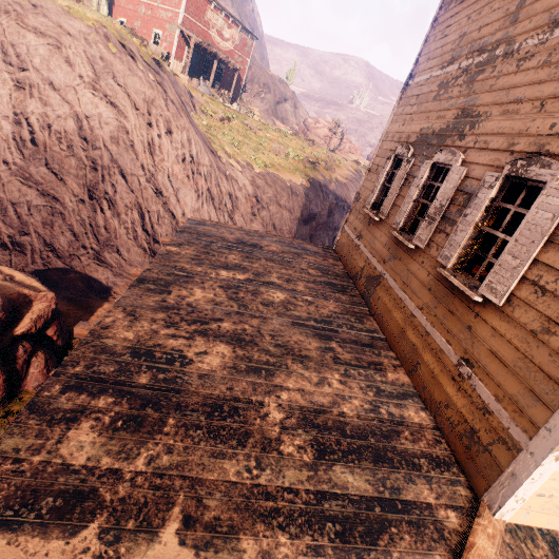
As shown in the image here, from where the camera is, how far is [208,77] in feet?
101

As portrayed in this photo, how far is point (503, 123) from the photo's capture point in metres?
4.61

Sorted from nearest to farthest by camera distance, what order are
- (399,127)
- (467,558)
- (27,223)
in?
1. (467,558)
2. (399,127)
3. (27,223)

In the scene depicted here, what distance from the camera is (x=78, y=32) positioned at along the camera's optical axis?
43.8 ft

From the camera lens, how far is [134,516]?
2534mm

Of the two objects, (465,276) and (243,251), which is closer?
(465,276)

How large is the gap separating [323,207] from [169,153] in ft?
37.9

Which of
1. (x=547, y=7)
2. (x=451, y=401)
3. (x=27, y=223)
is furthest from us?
(x=27, y=223)

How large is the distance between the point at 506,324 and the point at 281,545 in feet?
10.1

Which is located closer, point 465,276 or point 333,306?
point 465,276

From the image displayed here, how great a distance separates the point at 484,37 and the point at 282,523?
7745 mm

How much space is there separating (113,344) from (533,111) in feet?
19.6

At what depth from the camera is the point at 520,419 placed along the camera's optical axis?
318 cm

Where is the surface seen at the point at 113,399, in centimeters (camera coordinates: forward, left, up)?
(342, 166, -119)

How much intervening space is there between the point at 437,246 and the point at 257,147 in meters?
19.4

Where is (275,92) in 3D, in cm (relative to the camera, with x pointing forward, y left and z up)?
(5164, 50, 2882)

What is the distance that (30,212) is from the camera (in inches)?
445

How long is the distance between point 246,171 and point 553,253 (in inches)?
675

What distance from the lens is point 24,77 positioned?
478 inches

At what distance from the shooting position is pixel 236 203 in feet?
57.5

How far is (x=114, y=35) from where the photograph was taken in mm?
14290

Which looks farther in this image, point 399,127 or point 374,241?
point 399,127

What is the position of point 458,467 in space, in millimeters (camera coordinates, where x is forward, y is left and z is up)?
(3623, -1933, -2029)
